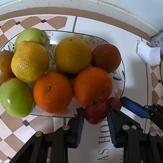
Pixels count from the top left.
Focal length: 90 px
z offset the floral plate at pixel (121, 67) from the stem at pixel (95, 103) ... 2.6in
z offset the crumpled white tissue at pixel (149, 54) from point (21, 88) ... 4.7in
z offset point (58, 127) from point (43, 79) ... 1.7in
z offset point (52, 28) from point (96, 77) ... 2.6in
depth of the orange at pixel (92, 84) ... 4.8in
